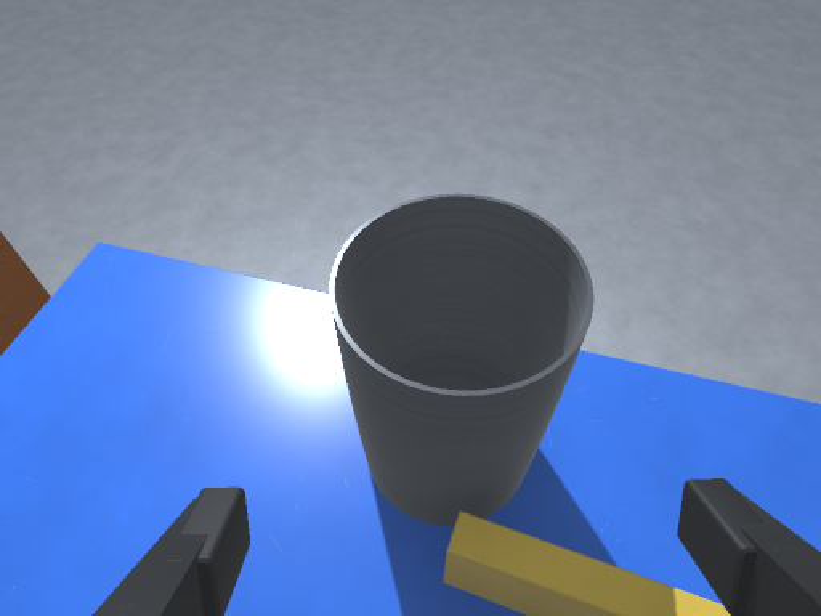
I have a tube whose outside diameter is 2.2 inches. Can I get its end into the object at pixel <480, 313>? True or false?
True.
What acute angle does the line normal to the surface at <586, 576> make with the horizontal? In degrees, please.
90 deg.
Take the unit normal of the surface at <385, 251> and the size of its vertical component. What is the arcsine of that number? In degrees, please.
1 deg.
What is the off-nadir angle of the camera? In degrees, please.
38 deg.
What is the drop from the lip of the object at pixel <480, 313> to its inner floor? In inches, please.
4.8 inches.
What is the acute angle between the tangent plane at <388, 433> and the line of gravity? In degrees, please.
1 deg.
